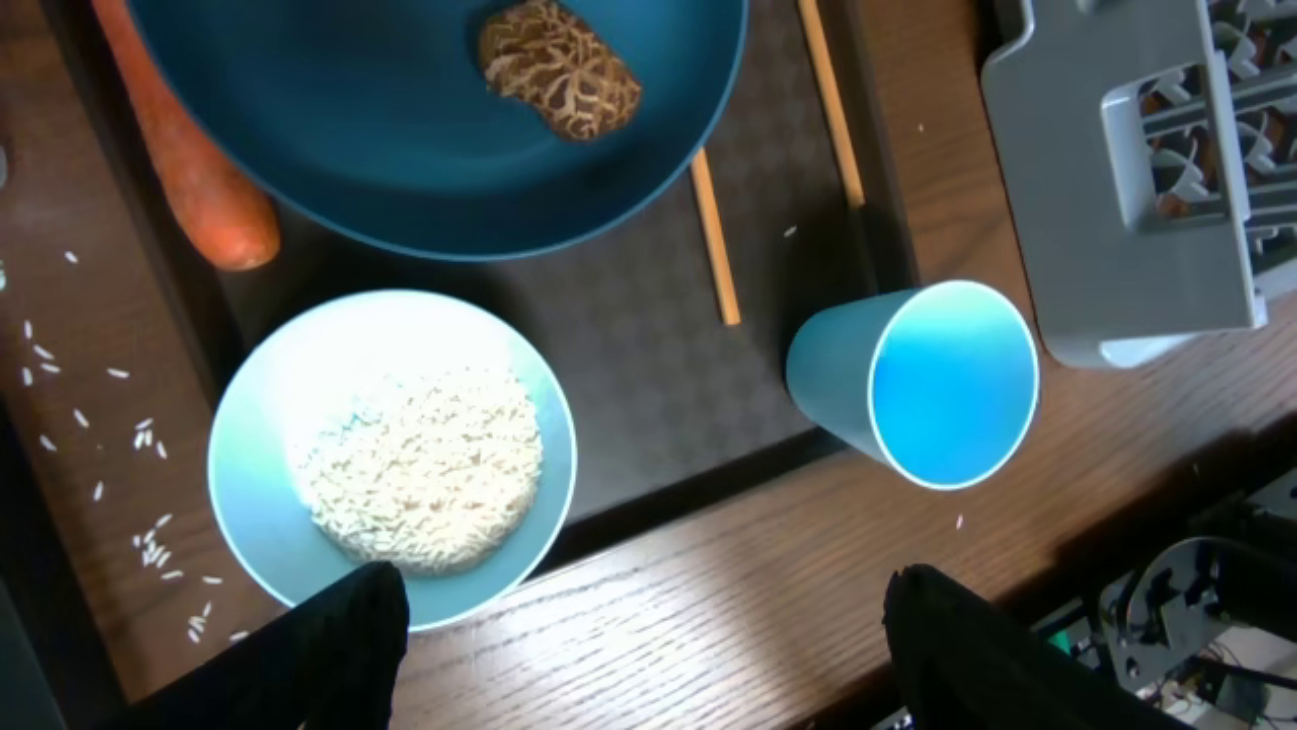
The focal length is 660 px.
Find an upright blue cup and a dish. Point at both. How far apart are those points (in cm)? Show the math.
Upright blue cup: pixel (933, 382), depth ≈ 28.5 cm
Dish: pixel (448, 122), depth ≈ 26.0 cm
Offset in the image plane ≈ 22.8 cm
Depth offset = 28.5 − 26.0 = 2.5 cm
Total distance = √(offset in the image plane² + depth offset²) = √(22.8² + 2.5²) = 22.9 cm
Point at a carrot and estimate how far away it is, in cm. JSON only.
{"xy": [193, 151], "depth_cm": 21.6}
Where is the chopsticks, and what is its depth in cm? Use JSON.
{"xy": [714, 242], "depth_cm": 29.4}
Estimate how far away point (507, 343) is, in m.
0.233
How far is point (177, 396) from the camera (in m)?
0.245
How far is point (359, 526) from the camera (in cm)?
25.2
